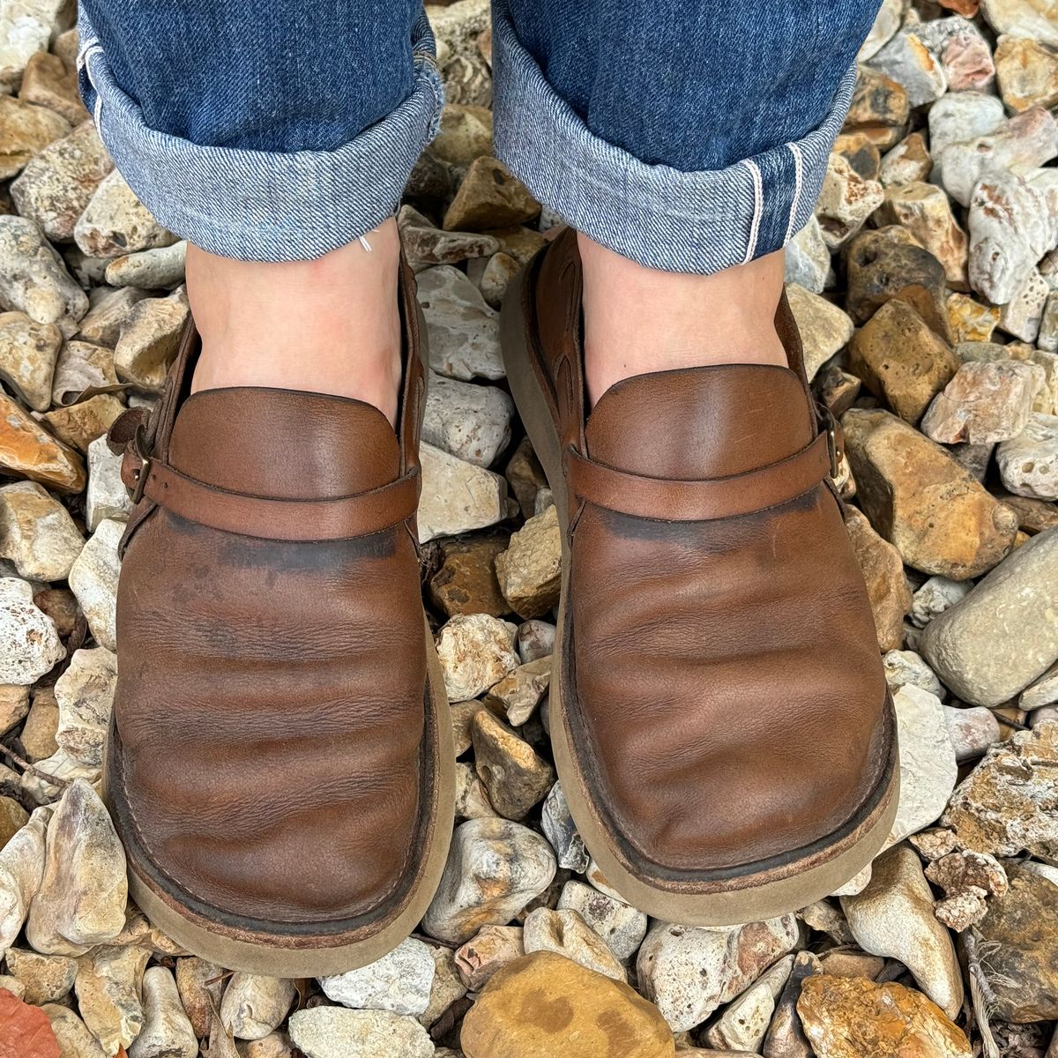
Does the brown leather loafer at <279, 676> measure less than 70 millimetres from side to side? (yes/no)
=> no
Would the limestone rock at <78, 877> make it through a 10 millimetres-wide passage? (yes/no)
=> no
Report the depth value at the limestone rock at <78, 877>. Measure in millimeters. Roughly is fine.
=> 594 millimetres
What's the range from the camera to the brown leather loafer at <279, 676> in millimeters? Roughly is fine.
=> 605 millimetres
